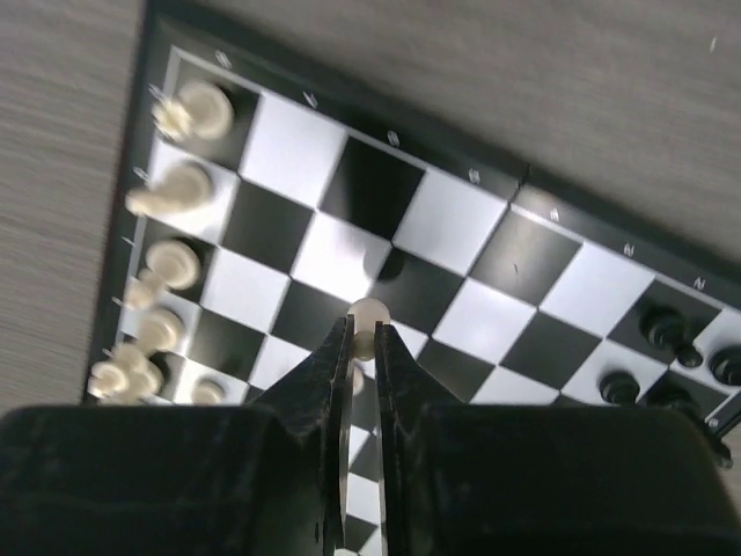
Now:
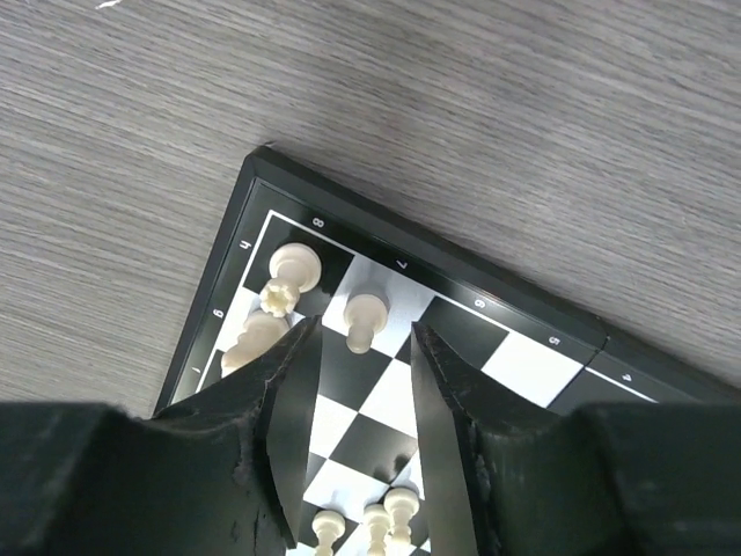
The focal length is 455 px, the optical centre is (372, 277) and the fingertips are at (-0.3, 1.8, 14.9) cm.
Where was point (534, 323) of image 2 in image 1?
[450, 156]
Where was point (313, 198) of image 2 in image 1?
[210, 29]
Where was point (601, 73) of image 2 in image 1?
out of view
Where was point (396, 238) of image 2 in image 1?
[299, 68]
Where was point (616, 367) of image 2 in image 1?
[542, 202]
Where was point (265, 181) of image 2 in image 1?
[163, 13]
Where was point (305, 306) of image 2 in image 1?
[221, 153]
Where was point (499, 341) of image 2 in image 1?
[417, 181]
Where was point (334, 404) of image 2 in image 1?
[257, 267]
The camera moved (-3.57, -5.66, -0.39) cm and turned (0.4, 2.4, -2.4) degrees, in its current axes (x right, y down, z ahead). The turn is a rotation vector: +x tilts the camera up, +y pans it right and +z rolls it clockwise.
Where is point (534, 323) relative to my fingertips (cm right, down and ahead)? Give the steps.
In image 1: (450, 156)
Lens distortion: small
With the camera's turn undone = (450, 156) rotated by (-0.4, -2.4, 2.4) degrees = (435, 163)
Parallax in y = 163 - 323 = -160 px
Pixels from centre = 163 - 277 = -114 px
Depth = (focal length × move down - pixels from centre × move ahead) / parallax = (455 × (-5.66) - (-114) × (-0.39)) / (-160) = (-2575.3 - 44.46) / (-160) = -2619.76 / (-160) = 16.4 cm
Right of the camera = (x - centre x) × depth / focal length = (534 - 372) × 16.4 / 455 = 5.8 cm
Down from the camera = (y - centre y) × depth / focal length = (323 - 277) × 16.4 / 455 = 1.7 cm
Offset = (right, down, depth) - fingertips = (5.8, 1.7, 16.4) - (-0.3, 1.8, 14.9) = (6.1, -0.1, 1.5) cm
Between the fingers? no
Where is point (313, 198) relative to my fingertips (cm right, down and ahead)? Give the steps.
In image 1: (210, 29)
Lens distortion: small
With the camera's turn undone = (210, 29) rotated by (-0.4, -2.4, 2.4) degrees = (200, 22)
Parallax in y = 22 - 198 = -176 px
Pixels from centre = 22 - 277 = -255 px
Depth = (focal length × move down - pixels from centre × move ahead) / parallax = (455 × (-5.66) - (-255) × (-0.39)) / (-176) = (-2575.3 - 99.45) / (-176) = -2674.75 / (-176) = 15.2 cm
Right of the camera = (x - centre x) × depth / focal length = (313 - 372) × 15.2 / 455 = -2.0 cm
Down from the camera = (y - centre y) × depth / focal length = (198 - 277) × 15.2 / 455 = -2.6 cm
Offset = (right, down, depth) - fingertips = (-2.0, -2.6, 15.2) - (-0.3, 1.8, 14.9) = (-1.7, -4.4, 0.3) cm
Between the fingers? no
